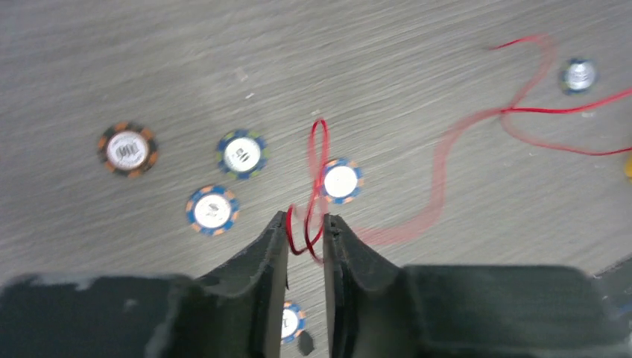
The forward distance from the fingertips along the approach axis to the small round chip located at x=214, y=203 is 7.2 centimetres.
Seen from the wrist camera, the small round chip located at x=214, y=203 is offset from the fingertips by 7.9 centimetres left.
